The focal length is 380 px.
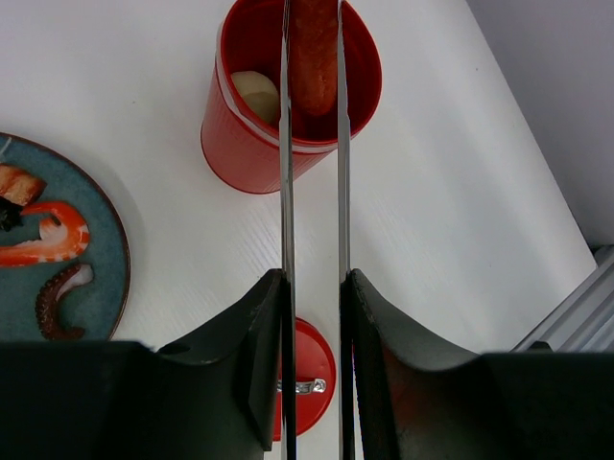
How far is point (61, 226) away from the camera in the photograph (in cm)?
28.4

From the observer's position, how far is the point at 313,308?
36.8 cm

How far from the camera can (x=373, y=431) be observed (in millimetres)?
76

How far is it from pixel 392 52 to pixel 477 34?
13.8cm

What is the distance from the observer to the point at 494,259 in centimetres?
45.3

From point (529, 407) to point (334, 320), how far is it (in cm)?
35.1

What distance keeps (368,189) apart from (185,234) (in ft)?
0.633

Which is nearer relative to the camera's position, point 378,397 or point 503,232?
point 378,397

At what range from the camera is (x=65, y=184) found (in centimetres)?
28.8

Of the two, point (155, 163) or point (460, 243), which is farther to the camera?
point (460, 243)

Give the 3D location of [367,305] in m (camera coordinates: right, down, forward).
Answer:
(0.016, 0.021, 0.104)

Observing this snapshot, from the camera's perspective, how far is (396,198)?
0.414m

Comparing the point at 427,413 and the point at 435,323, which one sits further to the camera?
the point at 435,323

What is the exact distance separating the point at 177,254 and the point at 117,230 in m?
0.055

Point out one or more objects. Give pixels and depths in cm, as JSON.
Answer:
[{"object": "box", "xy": [277, 143], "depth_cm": 23.0}, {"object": "dark blue-grey plate", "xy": [96, 287], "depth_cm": 29.2}, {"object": "shrimp", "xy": [43, 240], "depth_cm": 27.9}]

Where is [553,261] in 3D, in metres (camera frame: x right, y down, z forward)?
(0.316, 0.040, 0.487)

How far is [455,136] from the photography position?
452 mm

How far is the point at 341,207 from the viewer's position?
0.386m
